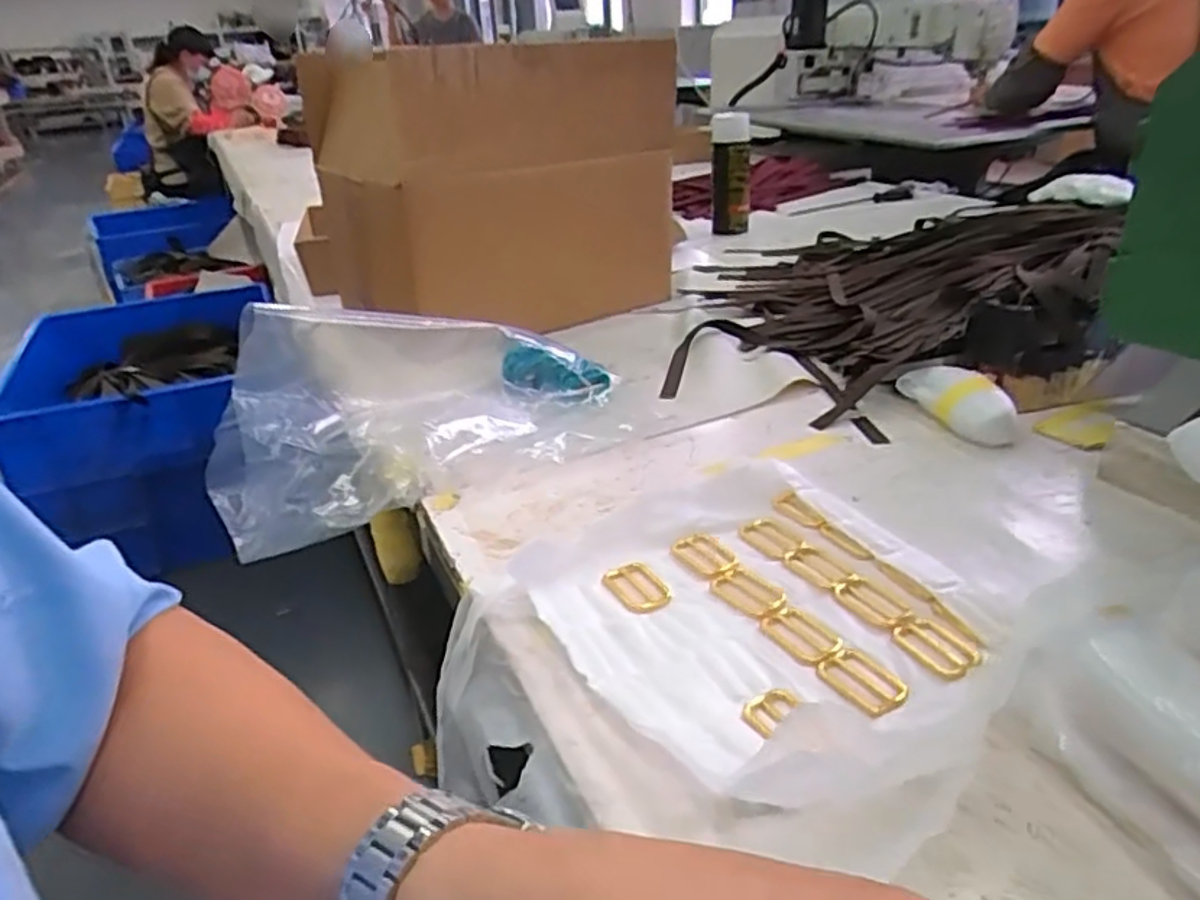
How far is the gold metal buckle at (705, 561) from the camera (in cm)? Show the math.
Opposite edges: (681, 538), (726, 574)
Physical size ≈ 3.9 cm
Size in pixels = √((726 − 681)² + (574 − 538)²) = 58 px
Focal length ≈ 800 px
Depth = focal length × physical size ÷ size in pixels = 800 × 3.9 ÷ 58 = 53.8 cm
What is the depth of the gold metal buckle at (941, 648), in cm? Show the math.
Opposite edges: (902, 620), (974, 667)
Physical size ≈ 4.9 cm
Size in pixels = √((974 − 902)² + (667 − 620)²) = 86 px
Depth = focal length × physical size ÷ size in pixels = 800 × 4.9 ÷ 86 = 45.6 cm
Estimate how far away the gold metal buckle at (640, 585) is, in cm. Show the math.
Opposite edges: (616, 568), (658, 610)
Physical size ≈ 3.8 cm
Size in pixels = √((658 − 616)² + (610 − 568)²) = 59 px
Depth = focal length × physical size ÷ size in pixels = 800 × 3.8 ÷ 59 = 51.5 cm
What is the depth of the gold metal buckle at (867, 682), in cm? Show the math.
Opposite edges: (826, 656), (898, 708)
Physical size ≈ 4.8 cm
Size in pixels = √((898 − 826)² + (708 − 656)²) = 89 px
Depth = focal length × physical size ÷ size in pixels = 800 × 4.8 ÷ 89 = 43.1 cm
